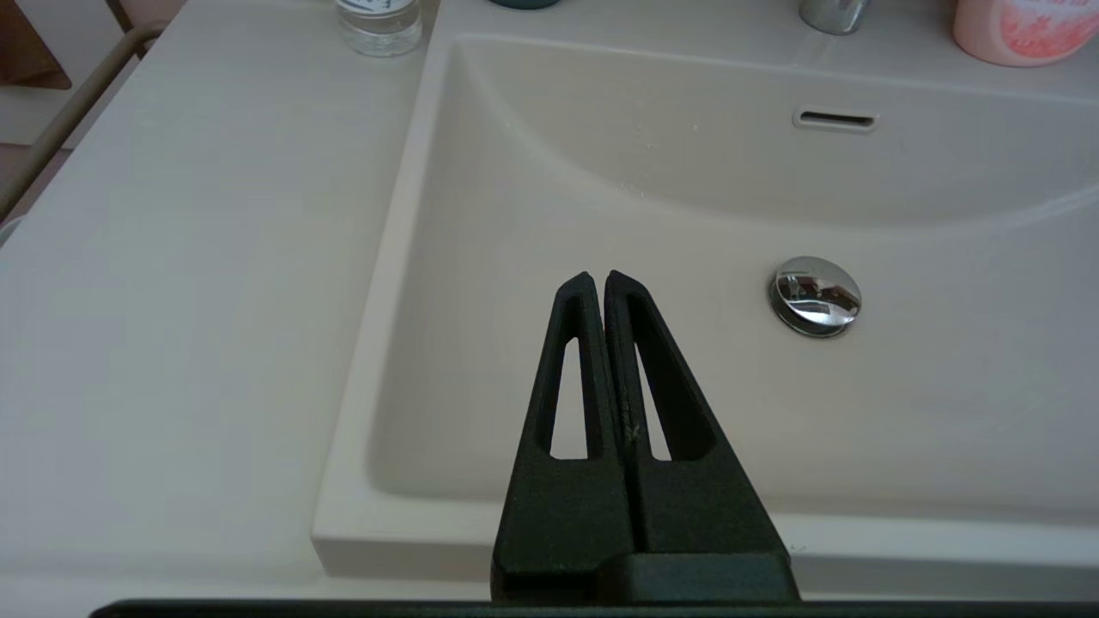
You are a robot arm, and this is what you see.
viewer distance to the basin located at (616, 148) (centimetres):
45.0
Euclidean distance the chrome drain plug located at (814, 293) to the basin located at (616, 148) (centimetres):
19.5
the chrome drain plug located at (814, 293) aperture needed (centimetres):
7.0
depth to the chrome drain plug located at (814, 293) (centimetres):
43.7
